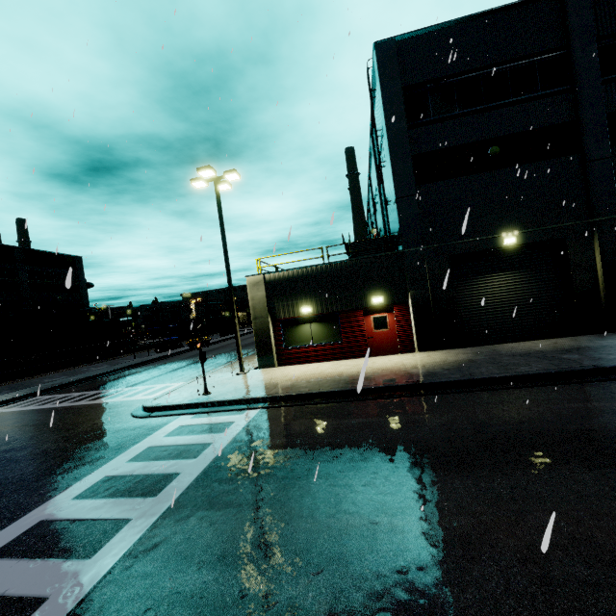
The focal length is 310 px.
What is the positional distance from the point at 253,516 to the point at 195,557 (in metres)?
0.95

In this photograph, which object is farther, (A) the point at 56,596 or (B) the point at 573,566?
(A) the point at 56,596

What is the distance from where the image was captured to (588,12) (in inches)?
517

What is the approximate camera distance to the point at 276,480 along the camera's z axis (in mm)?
5727

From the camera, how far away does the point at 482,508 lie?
14.1 feet

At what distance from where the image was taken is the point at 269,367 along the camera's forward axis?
52.6 feet

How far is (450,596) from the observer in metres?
3.13

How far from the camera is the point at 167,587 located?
12.2ft

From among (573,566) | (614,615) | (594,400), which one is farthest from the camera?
(594,400)

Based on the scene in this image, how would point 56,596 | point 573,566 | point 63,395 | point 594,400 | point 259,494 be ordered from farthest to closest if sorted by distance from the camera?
1. point 63,395
2. point 594,400
3. point 259,494
4. point 56,596
5. point 573,566

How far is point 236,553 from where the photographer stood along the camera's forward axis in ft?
13.4

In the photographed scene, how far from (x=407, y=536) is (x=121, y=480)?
5892 millimetres

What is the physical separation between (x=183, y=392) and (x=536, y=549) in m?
12.5

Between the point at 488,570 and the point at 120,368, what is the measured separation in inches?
1118

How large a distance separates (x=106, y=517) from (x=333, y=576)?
4195mm

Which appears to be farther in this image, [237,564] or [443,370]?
[443,370]

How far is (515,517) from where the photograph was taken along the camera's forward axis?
4.05 m

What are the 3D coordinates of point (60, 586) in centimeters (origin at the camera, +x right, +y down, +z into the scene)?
(-318, 357, 395)

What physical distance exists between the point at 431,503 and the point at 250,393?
7.91 m

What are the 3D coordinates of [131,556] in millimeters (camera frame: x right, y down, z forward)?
(-2464, 3471, 4297)

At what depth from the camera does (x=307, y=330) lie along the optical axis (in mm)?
15969

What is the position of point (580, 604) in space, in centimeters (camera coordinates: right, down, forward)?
(256, 278, 288)
